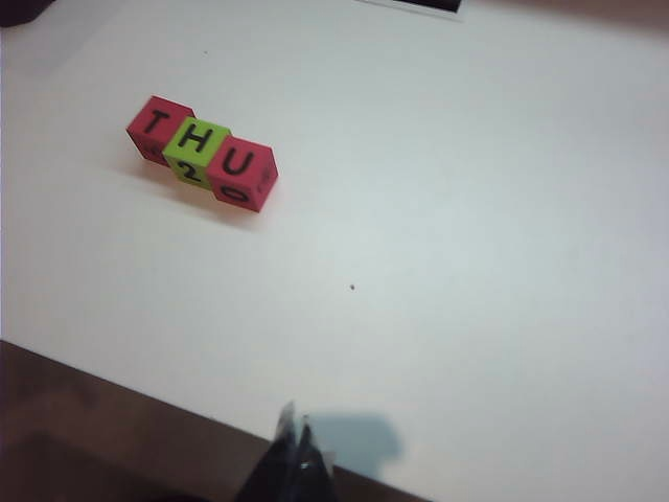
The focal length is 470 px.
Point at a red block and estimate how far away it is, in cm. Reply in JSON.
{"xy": [154, 126], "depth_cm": 49.0}
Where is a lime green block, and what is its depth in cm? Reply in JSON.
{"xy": [195, 141], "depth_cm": 48.0}
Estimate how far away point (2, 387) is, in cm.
74.3
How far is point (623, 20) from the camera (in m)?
0.608
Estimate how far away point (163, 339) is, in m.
0.444
